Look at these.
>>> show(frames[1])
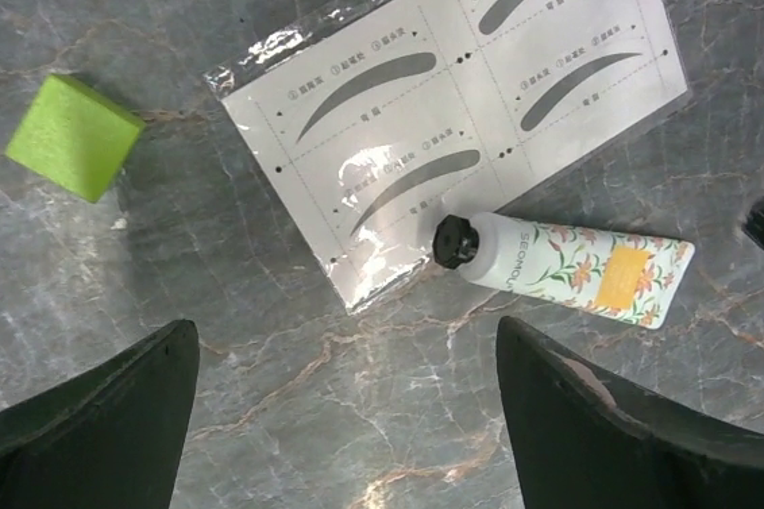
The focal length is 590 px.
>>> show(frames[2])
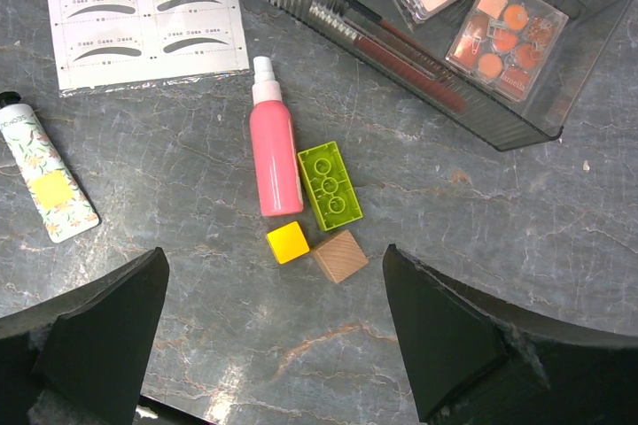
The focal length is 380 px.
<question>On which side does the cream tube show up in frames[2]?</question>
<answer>left</answer>
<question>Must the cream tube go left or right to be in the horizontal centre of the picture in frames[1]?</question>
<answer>left</answer>
